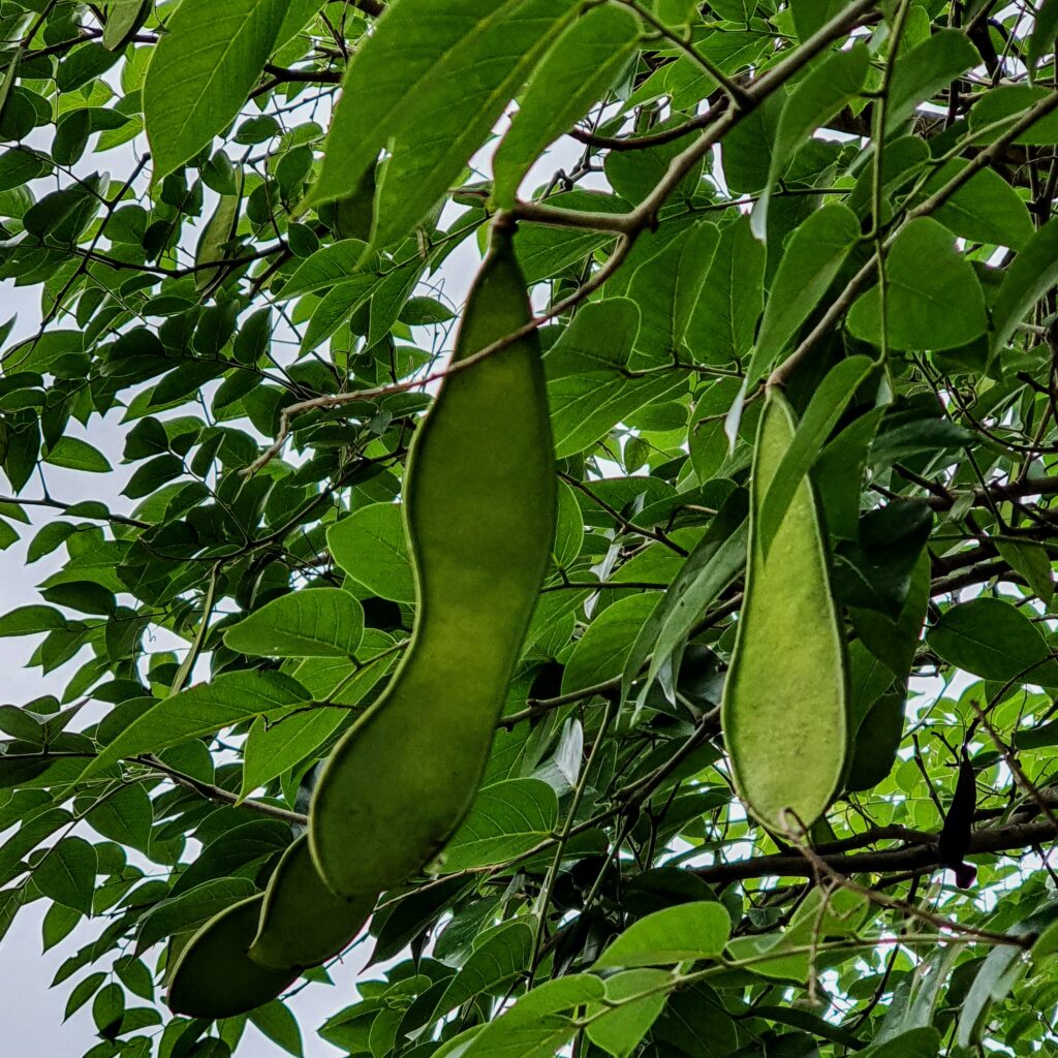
> Please report the distance between the lens and the green leaf seen at x=204, y=713. Use m.
0.519
> What distance is the hanging pod seen at x=457, y=601 from the camera at (m)?
0.399
> what is distance of the spot at pixel x=448, y=625 to the camera
Use m.
0.399
> Looking at this photo, what's the depth of the spot at pixel x=519, y=834 (m)?
0.595
> What's the distance from my viewpoint to the spot at pixel x=429, y=137 (m)?
0.365
